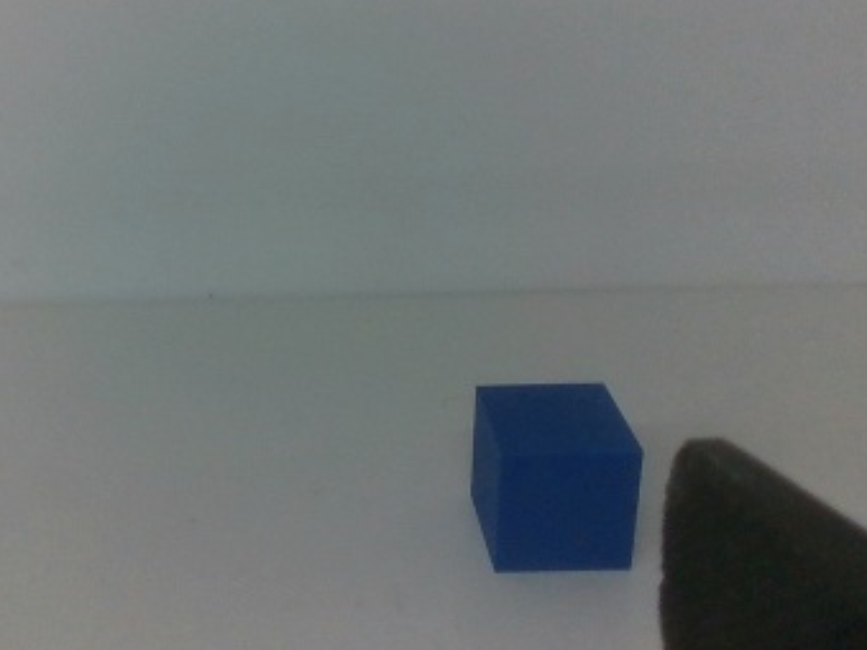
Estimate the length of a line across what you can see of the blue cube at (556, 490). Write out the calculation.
Physical span ≈ 6.9 cm
Edges: (556, 385), (556, 569)
Apparent span = 569 − 385 = 184 px
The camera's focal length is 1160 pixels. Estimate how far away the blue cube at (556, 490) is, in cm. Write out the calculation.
Distance = focal length × physical span / apparent span = 1160 × 6.9 / 184 = 43.5 cm
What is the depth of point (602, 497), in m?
0.42
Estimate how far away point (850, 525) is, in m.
0.10
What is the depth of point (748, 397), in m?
0.54
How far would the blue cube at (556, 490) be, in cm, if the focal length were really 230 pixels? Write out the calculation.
Distance = focal length × physical span / apparent span = 230 × 6.9 / 184 = 8.6 cm
